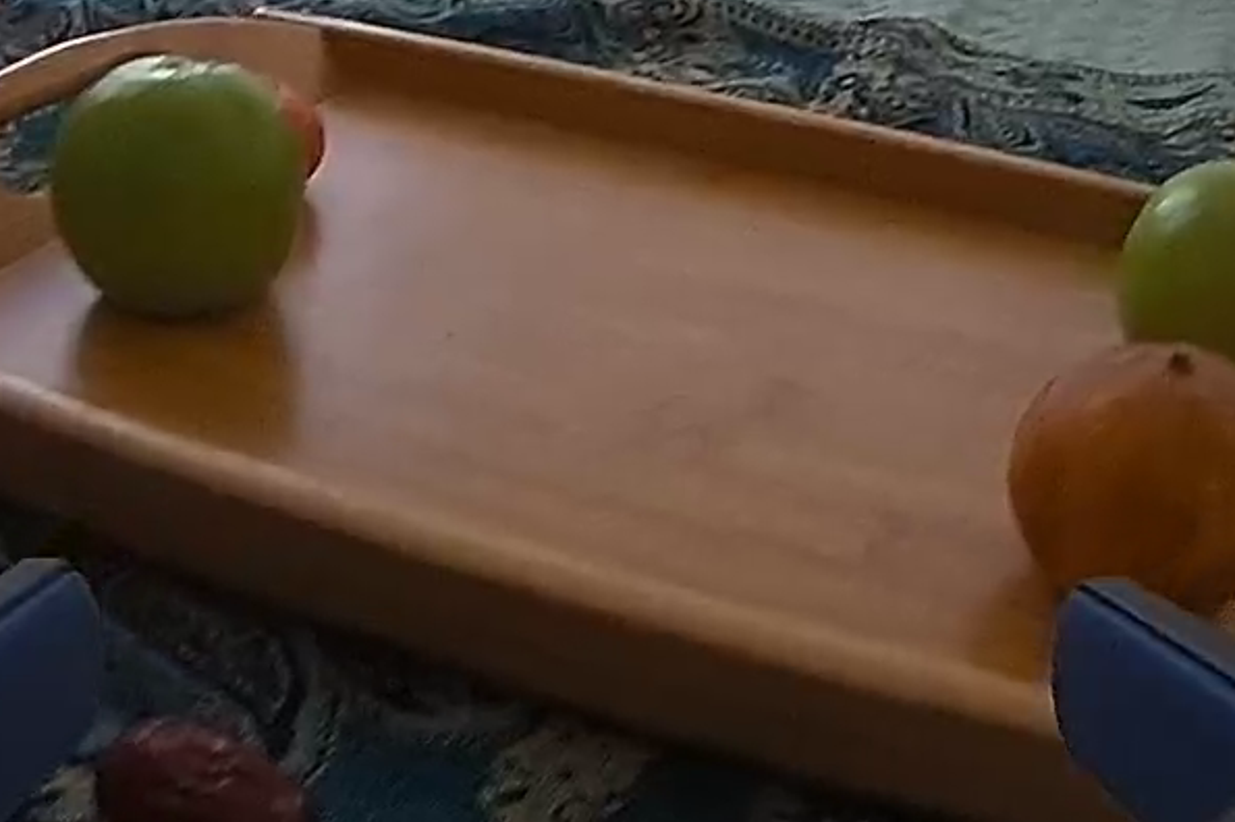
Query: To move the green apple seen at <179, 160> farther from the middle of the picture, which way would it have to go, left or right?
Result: left
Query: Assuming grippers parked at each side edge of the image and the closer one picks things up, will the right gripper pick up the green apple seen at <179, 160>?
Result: no
